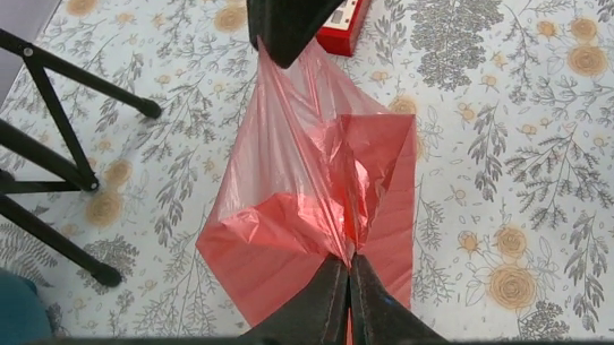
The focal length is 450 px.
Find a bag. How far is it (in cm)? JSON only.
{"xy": [318, 184], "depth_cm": 15.4}
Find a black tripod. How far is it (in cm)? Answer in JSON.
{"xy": [76, 175], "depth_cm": 43.3}
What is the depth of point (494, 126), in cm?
45.1
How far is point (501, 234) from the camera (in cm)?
41.4
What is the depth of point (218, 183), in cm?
45.6
